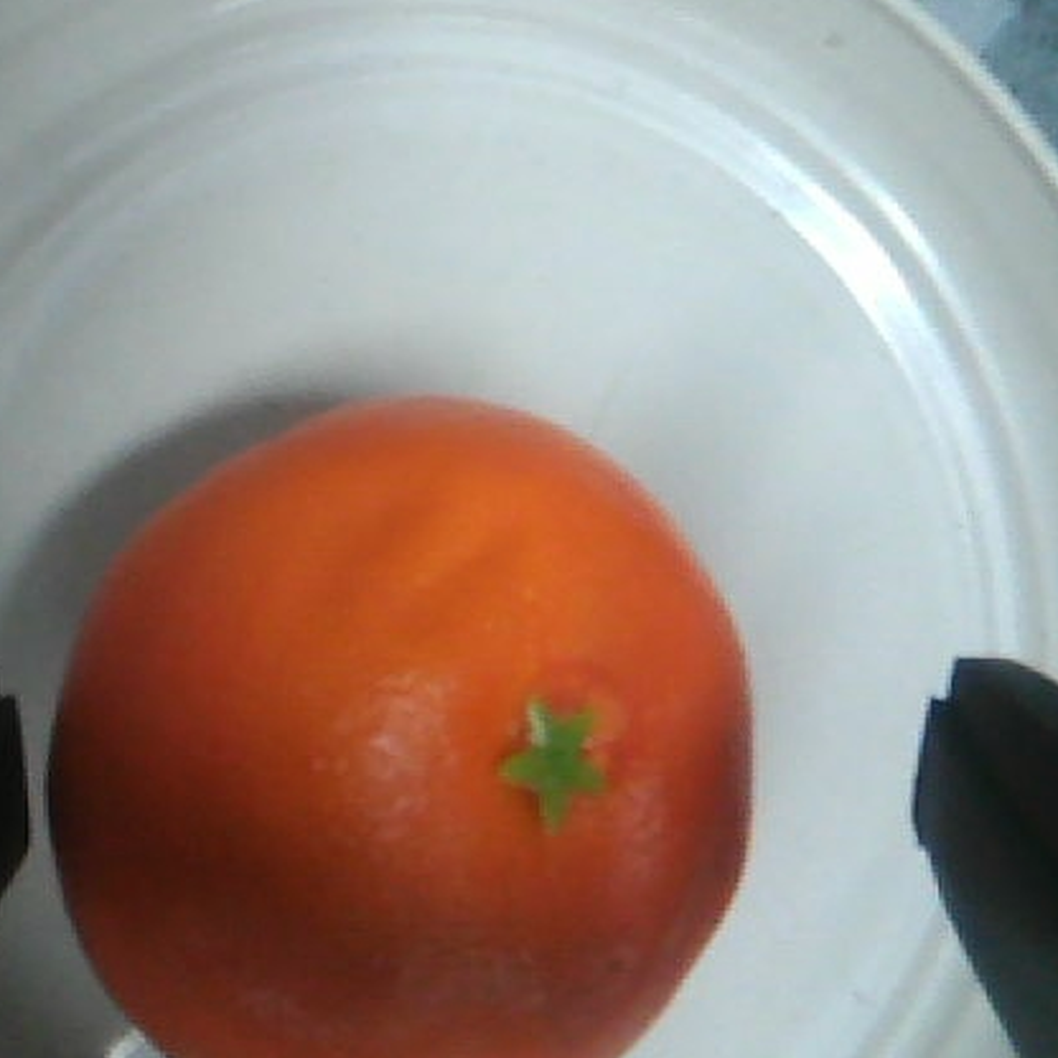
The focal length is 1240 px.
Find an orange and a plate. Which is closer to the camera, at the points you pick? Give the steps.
Orange: pixel (400, 784), depth ≈ 10.2 cm
Plate: pixel (169, 179), depth ≈ 15.9 cm
Depths: 10.2 < 15.9
Closer: orange
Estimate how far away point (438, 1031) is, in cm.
10.3
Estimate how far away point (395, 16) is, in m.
0.162
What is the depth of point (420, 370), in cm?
16.8
